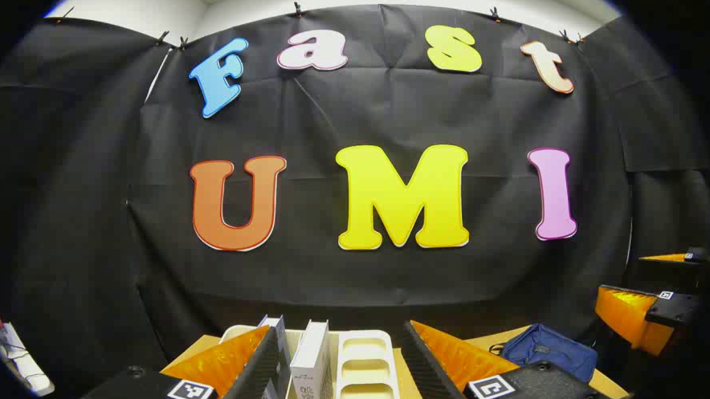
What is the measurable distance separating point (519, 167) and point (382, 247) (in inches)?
17.74

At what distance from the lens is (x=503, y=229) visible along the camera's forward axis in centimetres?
57.6

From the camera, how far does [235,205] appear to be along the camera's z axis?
24.07 inches

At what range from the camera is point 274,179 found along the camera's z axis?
0.618 metres

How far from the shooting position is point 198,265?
0.597 m

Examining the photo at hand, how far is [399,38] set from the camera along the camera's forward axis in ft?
2.171

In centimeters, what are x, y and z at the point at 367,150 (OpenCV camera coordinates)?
(3.1, -13.6, 61.0)

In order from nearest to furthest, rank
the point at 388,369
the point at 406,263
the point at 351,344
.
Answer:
the point at 388,369, the point at 351,344, the point at 406,263

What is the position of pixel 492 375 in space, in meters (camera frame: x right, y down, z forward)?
(0.058, 0.079, 0.068)

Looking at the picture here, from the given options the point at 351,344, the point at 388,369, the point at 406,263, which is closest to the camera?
the point at 388,369

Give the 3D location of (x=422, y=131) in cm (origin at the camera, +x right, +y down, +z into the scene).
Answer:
(17.4, -20.1, 61.6)

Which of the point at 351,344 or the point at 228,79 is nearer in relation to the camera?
the point at 351,344

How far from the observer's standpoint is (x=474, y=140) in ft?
1.991

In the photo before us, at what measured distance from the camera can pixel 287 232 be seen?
0.603 metres

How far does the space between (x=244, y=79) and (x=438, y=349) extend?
0.844 m

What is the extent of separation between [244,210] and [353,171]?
0.985 feet

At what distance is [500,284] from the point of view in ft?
1.890

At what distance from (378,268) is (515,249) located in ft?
1.246

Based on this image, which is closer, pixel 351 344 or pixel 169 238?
pixel 351 344

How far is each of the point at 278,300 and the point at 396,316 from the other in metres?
0.309

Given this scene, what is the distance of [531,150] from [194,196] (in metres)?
0.961

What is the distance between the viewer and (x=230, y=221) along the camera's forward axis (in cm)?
60.7
